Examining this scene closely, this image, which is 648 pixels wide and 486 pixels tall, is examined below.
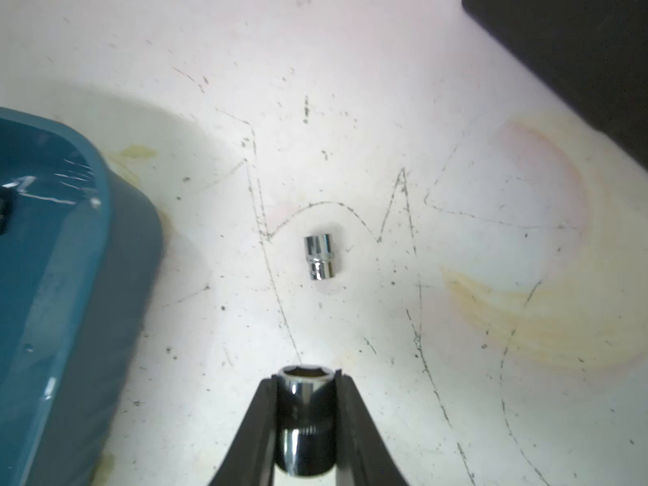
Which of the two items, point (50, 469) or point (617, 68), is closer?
point (50, 469)

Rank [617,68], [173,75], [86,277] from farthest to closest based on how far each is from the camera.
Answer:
1. [173,75]
2. [617,68]
3. [86,277]

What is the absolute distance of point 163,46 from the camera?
202mm

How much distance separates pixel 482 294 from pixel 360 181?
100 mm

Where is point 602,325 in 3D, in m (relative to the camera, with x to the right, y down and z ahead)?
(0.162, 0.045, 0.175)

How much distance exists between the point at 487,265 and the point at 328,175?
11.4 centimetres

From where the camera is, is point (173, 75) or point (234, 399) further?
point (173, 75)

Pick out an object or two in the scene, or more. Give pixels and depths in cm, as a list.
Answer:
- storage box (22, 273): 17.1 cm
- smaller loose socket (319, 257): 16.2 cm

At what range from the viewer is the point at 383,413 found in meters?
0.165

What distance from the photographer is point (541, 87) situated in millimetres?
198

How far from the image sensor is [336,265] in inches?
7.01

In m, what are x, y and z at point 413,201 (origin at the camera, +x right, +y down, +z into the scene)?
(0.058, -0.026, 0.185)

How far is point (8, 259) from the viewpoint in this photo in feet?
0.563

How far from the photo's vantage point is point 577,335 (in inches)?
6.84

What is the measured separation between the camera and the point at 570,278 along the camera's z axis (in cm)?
17.9

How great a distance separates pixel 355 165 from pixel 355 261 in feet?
0.202

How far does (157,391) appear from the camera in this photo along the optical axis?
0.164m

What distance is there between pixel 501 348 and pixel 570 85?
16.0 cm
